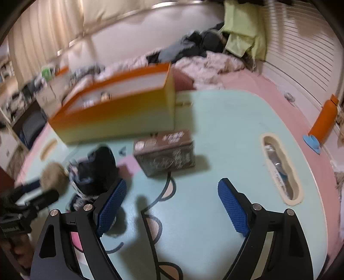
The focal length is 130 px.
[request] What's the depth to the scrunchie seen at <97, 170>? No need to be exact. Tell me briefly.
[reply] The scrunchie seen at <97, 170> sits about 11cm away.
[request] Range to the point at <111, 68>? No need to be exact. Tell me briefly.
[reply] About 70cm from the camera.
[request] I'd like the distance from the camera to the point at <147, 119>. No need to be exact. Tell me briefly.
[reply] Around 16cm.
